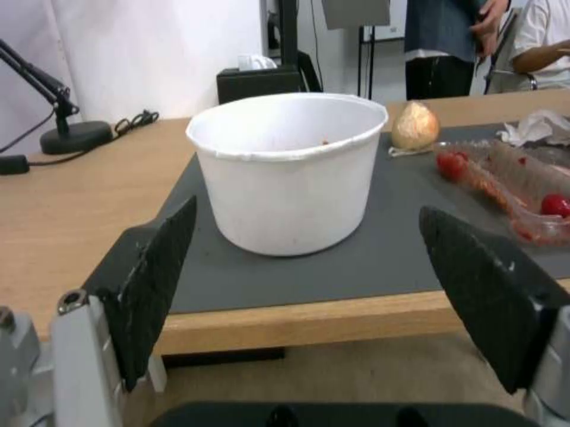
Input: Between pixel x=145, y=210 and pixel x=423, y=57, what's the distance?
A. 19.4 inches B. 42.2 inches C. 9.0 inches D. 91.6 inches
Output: B.
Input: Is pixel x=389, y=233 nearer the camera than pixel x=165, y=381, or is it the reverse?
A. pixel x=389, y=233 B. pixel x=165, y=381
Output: A.
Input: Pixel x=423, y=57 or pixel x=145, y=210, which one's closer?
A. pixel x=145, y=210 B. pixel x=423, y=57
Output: A.
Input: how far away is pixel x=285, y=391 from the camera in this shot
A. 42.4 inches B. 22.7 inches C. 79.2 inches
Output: A.
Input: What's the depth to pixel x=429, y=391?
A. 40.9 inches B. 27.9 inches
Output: A.
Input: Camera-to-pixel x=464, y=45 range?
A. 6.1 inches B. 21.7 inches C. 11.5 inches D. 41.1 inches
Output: D.
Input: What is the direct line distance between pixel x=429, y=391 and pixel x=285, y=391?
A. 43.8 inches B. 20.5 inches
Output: B.
